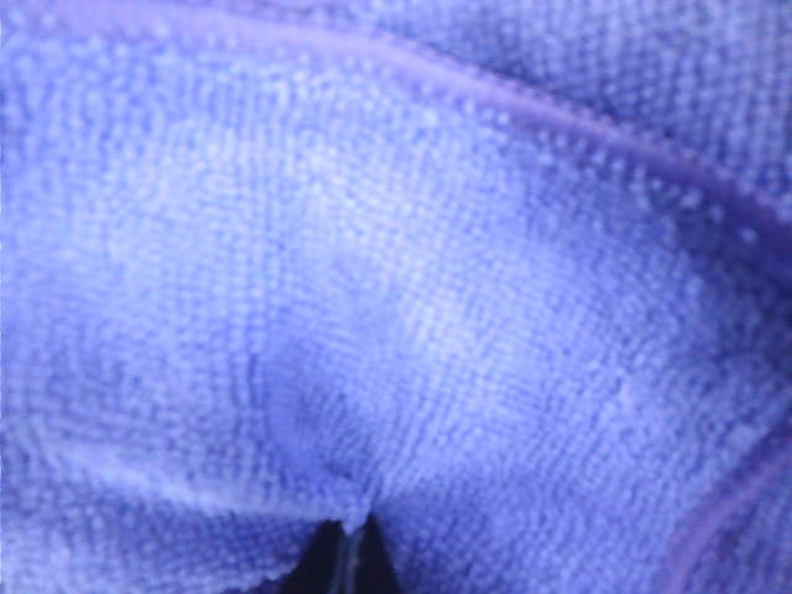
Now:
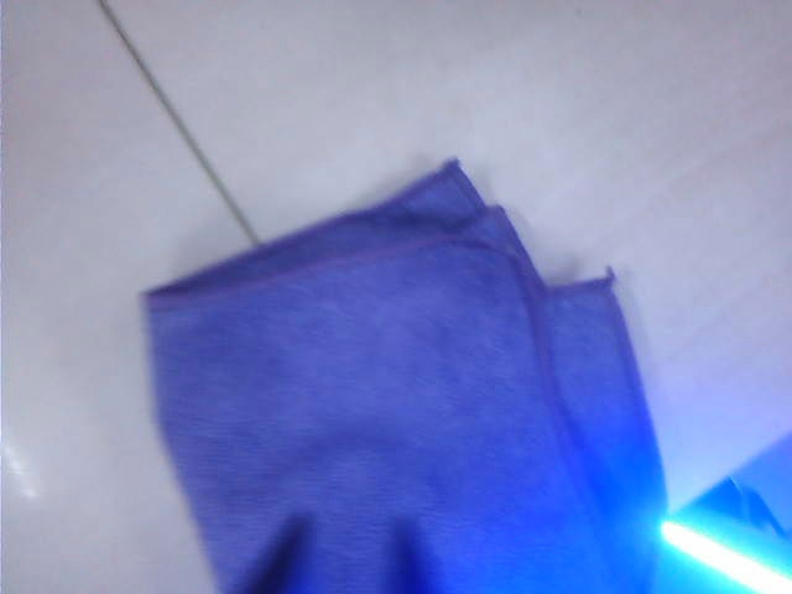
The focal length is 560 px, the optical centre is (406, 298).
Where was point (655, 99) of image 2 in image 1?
out of view
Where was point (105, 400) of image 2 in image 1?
out of view
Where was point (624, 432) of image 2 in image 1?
out of view
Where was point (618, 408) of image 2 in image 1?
out of view
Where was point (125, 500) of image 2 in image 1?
out of view
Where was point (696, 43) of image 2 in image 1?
out of view
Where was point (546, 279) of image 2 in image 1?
out of view
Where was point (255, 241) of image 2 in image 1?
out of view
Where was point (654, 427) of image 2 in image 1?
out of view
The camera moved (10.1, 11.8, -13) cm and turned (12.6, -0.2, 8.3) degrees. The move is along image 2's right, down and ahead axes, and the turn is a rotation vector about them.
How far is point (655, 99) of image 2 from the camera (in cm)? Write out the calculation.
Match in image 1: out of view, so can't triangulate
Depth by eye ≈ 22.9 cm
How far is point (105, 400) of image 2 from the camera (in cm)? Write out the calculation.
Match in image 1: out of view, so can't triangulate
Depth by eye ≈ 22.1 cm
